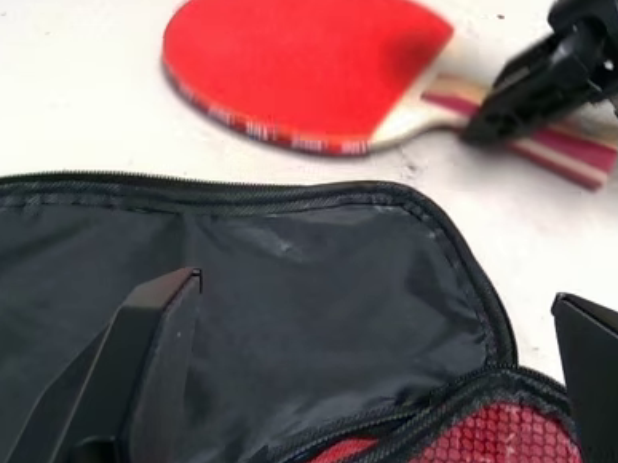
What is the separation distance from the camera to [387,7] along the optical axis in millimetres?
424

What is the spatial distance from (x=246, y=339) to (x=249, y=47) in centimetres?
20.7

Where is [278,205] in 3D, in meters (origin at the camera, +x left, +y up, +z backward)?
(0.014, 0.012, -0.289)

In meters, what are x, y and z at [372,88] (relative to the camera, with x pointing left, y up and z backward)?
(-0.036, 0.081, -0.363)

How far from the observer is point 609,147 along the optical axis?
1.061ft

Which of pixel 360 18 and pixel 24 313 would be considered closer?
pixel 24 313

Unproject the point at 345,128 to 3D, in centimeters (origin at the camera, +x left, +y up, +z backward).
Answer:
(-2.0, 5.4, -33.8)

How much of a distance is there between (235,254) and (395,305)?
7.1 centimetres

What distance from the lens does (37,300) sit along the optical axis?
0.248 metres

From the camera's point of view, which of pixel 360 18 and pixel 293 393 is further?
pixel 360 18

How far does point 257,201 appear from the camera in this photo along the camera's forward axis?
0.289 m

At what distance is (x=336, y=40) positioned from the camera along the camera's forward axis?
39.4 cm

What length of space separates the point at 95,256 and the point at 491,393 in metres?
0.167

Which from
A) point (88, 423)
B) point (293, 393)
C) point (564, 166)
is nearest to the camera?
point (88, 423)

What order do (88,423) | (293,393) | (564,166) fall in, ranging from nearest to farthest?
(88,423)
(293,393)
(564,166)

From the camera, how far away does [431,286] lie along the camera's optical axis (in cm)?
26.3

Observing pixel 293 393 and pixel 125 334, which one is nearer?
pixel 125 334

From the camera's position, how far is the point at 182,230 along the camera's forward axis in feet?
0.909

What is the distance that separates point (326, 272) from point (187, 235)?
62mm

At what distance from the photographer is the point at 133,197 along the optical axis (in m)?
0.284

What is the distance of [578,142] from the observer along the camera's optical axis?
0.327m

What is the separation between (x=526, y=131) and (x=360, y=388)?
170 mm

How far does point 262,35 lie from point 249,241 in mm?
169
